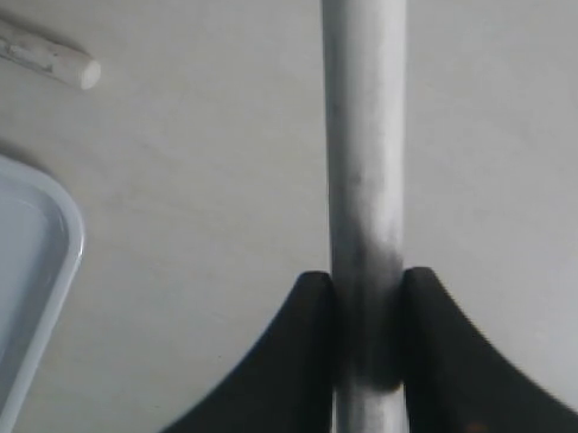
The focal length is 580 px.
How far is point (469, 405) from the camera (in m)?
0.071
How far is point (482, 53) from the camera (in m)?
0.282
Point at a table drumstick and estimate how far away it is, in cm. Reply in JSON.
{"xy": [38, 56], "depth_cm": 25.2}
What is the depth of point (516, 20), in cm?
28.3
